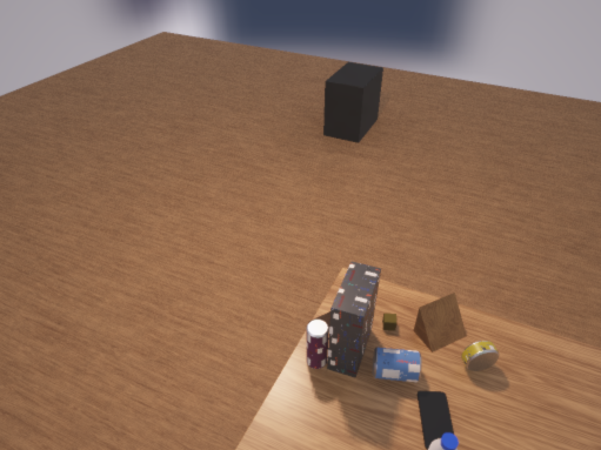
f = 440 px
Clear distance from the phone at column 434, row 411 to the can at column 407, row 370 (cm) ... 2.0
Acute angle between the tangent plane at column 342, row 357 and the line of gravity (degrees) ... 0
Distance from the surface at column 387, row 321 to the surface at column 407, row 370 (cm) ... 17.3
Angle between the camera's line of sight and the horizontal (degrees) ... 38
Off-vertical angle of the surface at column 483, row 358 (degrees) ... 1
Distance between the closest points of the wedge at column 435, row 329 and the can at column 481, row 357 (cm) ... 6.0
